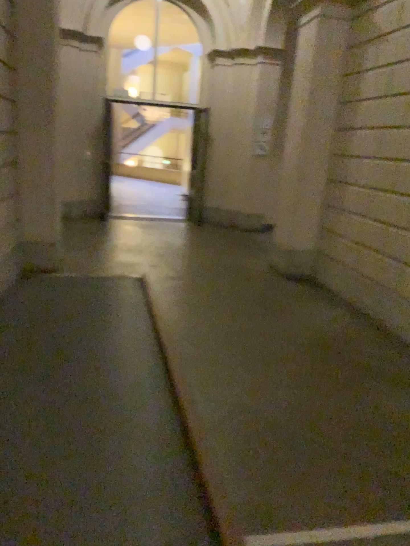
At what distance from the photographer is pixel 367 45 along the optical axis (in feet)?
14.9

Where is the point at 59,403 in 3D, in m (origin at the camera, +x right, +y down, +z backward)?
(-0.66, 0.62, -2.10)

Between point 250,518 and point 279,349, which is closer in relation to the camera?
point 250,518

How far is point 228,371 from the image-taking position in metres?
3.12

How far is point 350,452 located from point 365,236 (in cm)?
258

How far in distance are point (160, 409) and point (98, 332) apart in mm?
1154

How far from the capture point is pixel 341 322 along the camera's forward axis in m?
4.23

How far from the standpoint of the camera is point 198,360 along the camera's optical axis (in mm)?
3246

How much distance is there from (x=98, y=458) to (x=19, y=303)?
233 cm

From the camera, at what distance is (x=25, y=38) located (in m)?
4.30

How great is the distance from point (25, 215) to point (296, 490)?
3.74 metres

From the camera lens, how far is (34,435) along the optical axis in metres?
1.83

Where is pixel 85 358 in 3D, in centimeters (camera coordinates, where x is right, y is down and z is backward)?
(-68, 53, -264)

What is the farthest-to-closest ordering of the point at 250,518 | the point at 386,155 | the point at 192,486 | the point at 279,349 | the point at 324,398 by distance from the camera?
the point at 386,155, the point at 279,349, the point at 324,398, the point at 250,518, the point at 192,486

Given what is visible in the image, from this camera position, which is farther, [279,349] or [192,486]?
[279,349]

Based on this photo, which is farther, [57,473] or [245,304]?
[245,304]

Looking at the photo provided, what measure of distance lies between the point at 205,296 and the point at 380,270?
1674 millimetres

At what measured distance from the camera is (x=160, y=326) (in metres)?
3.59

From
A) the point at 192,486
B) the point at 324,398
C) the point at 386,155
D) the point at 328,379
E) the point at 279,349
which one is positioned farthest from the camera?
the point at 386,155

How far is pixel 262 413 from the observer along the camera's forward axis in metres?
2.65

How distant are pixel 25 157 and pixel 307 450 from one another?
3.71 m

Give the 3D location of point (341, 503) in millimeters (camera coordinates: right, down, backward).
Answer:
(604, 1040, -2016)

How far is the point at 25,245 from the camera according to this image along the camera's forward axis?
4695 millimetres
